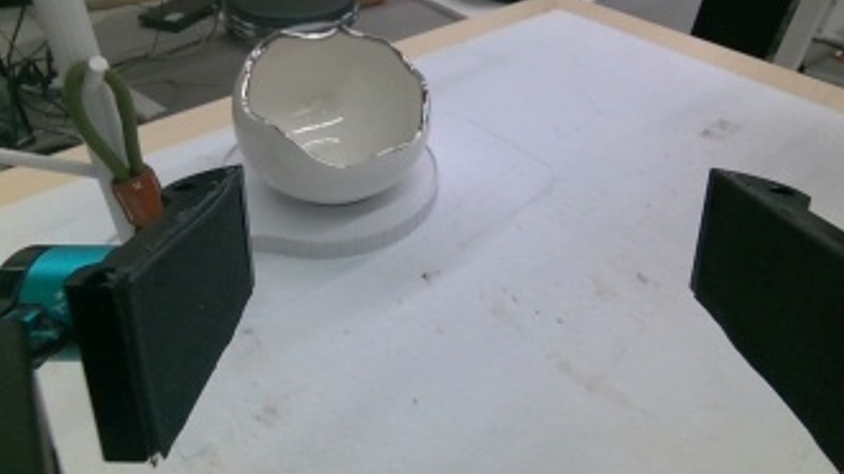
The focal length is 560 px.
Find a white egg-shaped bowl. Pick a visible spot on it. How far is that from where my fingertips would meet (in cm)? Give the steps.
Where the fingertips would meet: pixel (465, 205), depth ~ 11.4 cm
White egg-shaped bowl: pixel (330, 87), depth ~ 42.1 cm
Ahead = object depth - fingertip depth = 42.1 - 11.4 = 30.7 cm
Right of the fingertips ~ -7.7 cm
Down from the fingertips ~ -6.9 cm
Total distance = sqrt(ahead**2 + right**2 + down**2) = sqrt(30.7**2 + (-7.7)**2 + (-6.9)**2) = 32.4 cm
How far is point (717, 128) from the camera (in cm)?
53.5
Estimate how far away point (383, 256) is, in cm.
37.7
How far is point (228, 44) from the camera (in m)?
2.177
